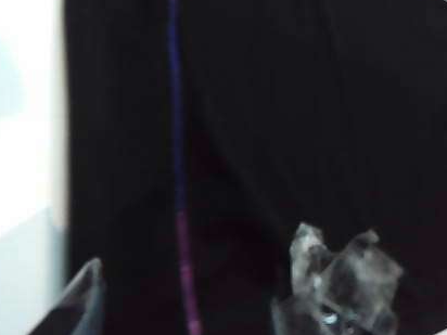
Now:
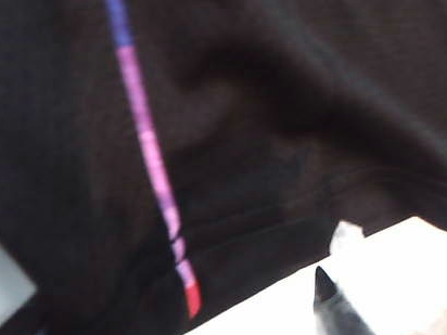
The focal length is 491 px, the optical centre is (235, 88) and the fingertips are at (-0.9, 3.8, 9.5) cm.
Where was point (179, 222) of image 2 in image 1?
[198, 332]
